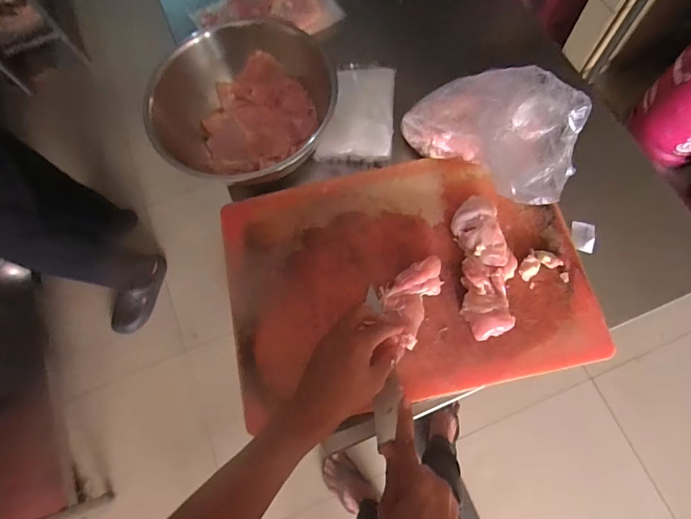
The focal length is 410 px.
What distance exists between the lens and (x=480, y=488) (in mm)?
1316

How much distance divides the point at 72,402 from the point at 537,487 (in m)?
1.49

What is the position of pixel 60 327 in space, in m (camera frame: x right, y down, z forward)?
(-0.915, 0.220, 1.301)

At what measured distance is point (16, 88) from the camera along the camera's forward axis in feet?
5.87

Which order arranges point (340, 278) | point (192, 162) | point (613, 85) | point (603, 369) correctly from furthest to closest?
point (613, 85) > point (603, 369) > point (192, 162) > point (340, 278)

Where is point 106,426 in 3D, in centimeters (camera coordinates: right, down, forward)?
(-76.9, 53.9, 130.4)

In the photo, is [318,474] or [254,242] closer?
[254,242]

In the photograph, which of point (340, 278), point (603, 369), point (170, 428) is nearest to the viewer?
point (340, 278)

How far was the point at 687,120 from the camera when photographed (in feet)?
4.21

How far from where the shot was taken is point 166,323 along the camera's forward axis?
1.42m

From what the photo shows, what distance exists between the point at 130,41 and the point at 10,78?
1.790ft

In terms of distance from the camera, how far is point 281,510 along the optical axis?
1201 mm

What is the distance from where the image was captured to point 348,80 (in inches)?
25.73

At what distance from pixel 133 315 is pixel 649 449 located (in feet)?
5.41

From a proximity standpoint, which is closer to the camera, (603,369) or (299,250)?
(299,250)

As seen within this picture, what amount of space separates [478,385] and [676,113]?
1.35 m

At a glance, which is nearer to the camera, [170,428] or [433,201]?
[433,201]

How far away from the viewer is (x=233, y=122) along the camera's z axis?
664 millimetres

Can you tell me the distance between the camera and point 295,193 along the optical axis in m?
0.60

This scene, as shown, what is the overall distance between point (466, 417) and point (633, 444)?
1.543 feet

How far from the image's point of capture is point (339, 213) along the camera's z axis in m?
0.58

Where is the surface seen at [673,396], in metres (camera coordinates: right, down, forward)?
(0.980, 0.410, 1.210)

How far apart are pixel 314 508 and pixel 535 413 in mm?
759
